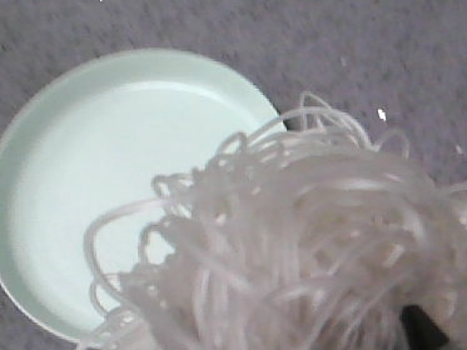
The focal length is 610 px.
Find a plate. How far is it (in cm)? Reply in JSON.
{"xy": [128, 118], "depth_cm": 40.2}
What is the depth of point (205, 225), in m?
0.124
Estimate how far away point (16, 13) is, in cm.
44.7
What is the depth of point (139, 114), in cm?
40.3
